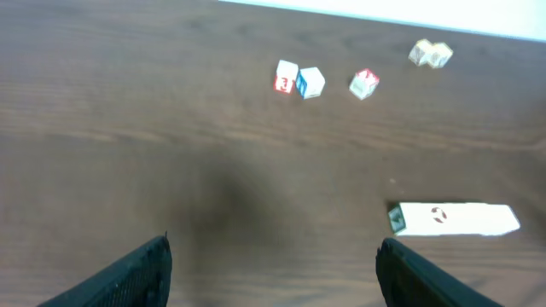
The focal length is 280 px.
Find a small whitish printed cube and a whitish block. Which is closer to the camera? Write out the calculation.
Small whitish printed cube: at (423, 48), depth ≈ 50.8 cm
Whitish block: at (420, 218), depth ≈ 30.8 cm
Depths: 30.8 < 50.8
Closer to the camera: whitish block
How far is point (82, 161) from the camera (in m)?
0.308
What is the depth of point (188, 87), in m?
0.396
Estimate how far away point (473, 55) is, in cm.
58.4
